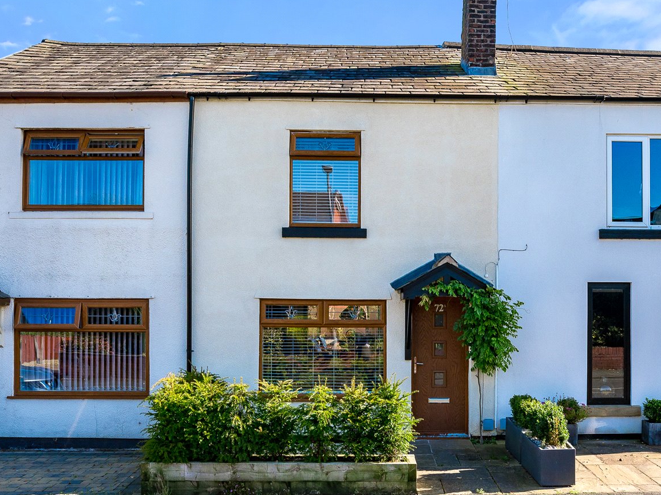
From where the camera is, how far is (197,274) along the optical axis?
8.88 m

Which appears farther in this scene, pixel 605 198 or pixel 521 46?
pixel 521 46

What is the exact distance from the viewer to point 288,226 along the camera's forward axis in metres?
8.93

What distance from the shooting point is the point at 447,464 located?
7.71m

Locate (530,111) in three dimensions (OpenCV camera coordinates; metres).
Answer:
(3.33, -2.26, 8.98)

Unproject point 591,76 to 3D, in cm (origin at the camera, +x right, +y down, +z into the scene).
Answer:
(479, -314, 989)

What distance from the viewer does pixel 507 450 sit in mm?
8215

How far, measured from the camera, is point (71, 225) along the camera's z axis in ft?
29.3

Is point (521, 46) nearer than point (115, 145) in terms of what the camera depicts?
No

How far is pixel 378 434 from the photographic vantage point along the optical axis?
6.80m

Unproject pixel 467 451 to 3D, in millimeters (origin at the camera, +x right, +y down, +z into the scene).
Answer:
(2051, 3055, 8253)

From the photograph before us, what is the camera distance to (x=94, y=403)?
885cm

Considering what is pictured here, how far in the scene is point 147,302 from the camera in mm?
8920

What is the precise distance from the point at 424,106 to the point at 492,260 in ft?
9.16

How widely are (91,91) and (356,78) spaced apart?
4453mm

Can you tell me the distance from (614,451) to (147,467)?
6725 millimetres

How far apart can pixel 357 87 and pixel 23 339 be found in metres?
6.87

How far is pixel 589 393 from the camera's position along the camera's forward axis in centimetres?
895

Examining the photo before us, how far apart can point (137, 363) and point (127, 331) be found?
1.80ft

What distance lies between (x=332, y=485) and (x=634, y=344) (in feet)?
18.3
